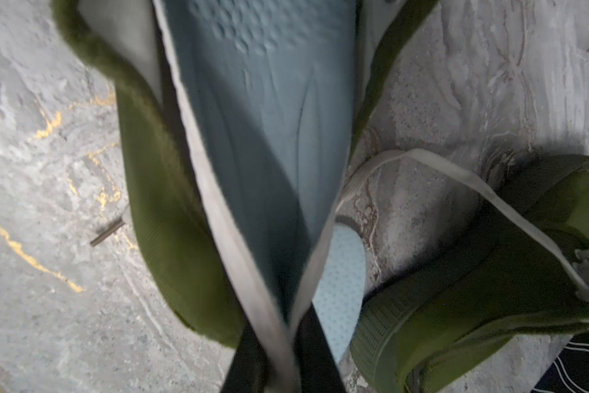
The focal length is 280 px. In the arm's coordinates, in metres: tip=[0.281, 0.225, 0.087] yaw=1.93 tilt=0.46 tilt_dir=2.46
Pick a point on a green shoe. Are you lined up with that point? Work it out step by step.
Green shoe: pixel (504, 287)
Going straight down, the gripper lands at: (234, 216)
Gap right in the picture: about 0.159 m
Gap up in the picture: about -0.047 m
Picture right, in the arm's axes = (cos(yaw), sin(yaw)) = (cos(1.93), sin(1.93)) = (-0.352, 0.936)
Picture up, in the arm's axes = (-sin(yaw), cos(yaw)) = (-0.936, -0.352)
Move = gap right * picture right + gap up * picture up = 0.159 * (-0.352, 0.936) + (-0.047) * (-0.936, -0.352) = (-0.012, 0.165) m
Goal = tip + move = (0.281, 0.225) + (-0.012, 0.165) = (0.269, 0.390) m
Distance to move = sqrt((-0.012)^2 + 0.165^2) = 0.165 m
Lined up (within 0.02 m)? 0.165 >= 0.02, so no
